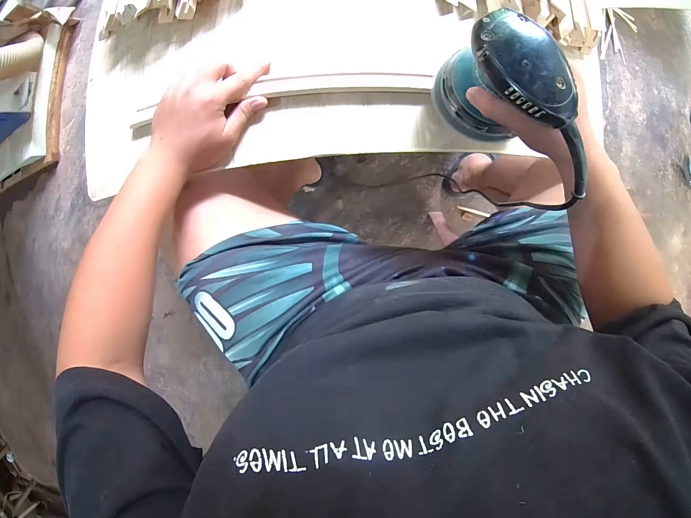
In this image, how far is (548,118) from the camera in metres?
0.203

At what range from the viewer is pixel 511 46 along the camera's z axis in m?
0.185

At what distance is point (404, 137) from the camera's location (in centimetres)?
36.1

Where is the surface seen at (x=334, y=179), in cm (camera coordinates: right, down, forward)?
(-3.5, -22.4, 91.2)

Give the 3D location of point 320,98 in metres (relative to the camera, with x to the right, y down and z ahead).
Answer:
(-0.034, -0.185, 0.347)

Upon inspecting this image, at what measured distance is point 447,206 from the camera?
36.17 inches

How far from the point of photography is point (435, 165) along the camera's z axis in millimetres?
895

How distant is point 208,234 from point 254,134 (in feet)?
0.430

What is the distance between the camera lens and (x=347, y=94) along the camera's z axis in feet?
1.134

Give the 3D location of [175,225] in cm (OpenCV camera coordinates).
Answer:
(-21.8, -4.6, 37.8)

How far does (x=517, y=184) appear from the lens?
50.8 centimetres

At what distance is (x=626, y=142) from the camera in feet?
2.789

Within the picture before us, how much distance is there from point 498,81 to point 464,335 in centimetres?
19.4

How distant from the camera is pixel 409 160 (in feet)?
2.854
